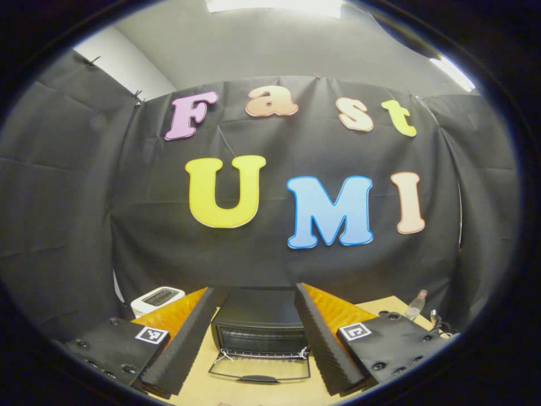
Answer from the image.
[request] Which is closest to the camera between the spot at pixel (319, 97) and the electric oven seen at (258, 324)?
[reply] The electric oven seen at (258, 324).
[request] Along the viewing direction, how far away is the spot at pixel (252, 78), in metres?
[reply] Around 0.835 m.
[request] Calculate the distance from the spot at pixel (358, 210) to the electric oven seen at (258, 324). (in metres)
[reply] Around 0.592 m.
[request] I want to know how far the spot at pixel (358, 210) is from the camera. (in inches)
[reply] Around 26.8 in.
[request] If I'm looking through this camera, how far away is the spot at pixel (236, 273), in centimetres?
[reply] Around 68.8 cm.
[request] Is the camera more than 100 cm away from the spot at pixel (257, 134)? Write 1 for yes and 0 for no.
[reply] 0
